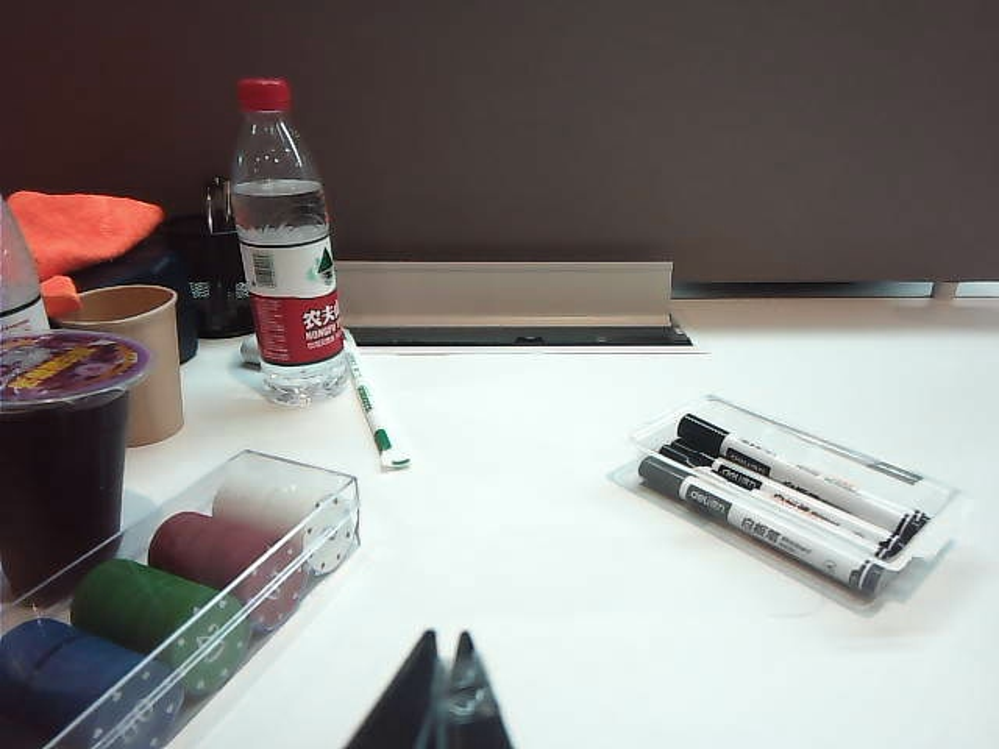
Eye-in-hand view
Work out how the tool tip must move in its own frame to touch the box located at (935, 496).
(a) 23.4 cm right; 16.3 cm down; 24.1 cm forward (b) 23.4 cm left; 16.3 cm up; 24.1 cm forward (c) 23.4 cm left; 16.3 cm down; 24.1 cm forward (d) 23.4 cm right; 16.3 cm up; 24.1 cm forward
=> (a) 23.4 cm right; 16.3 cm down; 24.1 cm forward
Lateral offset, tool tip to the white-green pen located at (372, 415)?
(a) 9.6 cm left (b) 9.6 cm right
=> (a) 9.6 cm left
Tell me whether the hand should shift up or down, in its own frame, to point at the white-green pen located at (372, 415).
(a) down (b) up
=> (a) down
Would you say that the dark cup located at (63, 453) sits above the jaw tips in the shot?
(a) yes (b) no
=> (a) yes
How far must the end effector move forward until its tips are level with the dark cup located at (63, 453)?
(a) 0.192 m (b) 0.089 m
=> (a) 0.192 m
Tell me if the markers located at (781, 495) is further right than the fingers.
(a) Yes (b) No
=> (a) Yes
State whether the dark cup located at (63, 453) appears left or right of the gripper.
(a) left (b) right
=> (a) left
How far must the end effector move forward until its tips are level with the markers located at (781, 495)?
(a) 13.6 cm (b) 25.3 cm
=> (b) 25.3 cm
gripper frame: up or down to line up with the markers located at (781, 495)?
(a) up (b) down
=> (b) down
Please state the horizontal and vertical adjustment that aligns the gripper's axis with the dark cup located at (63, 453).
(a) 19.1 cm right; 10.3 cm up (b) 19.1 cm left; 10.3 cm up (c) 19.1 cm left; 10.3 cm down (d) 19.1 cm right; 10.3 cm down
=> (c) 19.1 cm left; 10.3 cm down
